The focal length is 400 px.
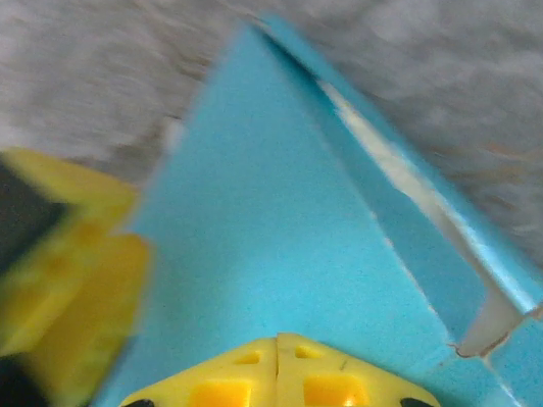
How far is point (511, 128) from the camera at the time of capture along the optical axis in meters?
0.12

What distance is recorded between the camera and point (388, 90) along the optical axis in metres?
0.14

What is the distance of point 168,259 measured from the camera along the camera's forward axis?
15.2 centimetres

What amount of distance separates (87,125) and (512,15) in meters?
0.26

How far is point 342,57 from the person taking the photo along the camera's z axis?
0.15 meters

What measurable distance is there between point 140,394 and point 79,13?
284 millimetres

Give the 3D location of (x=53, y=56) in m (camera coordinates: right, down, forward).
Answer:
(-0.166, -0.112, 0.302)

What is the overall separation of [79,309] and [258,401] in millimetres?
98

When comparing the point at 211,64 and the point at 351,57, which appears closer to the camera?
the point at 351,57

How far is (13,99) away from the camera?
357 mm

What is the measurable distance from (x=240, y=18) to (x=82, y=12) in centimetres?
15.0

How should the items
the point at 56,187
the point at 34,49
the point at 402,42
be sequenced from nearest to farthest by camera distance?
the point at 56,187
the point at 402,42
the point at 34,49

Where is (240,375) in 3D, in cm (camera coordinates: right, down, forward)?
(-0.6, 3.1, 7.2)

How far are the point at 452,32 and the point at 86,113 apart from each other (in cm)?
24.1

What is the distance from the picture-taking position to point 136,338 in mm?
150

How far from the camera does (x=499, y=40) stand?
12.0 cm

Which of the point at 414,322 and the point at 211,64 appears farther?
the point at 211,64

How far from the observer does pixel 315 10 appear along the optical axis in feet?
0.52

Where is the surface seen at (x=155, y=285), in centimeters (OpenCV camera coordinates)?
(-4.4, 3.1, 15.3)

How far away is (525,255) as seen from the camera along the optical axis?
12.0cm

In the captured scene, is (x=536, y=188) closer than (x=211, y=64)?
Yes

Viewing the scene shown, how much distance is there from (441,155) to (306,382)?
94 millimetres

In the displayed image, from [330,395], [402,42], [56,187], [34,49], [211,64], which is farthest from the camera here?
[34,49]
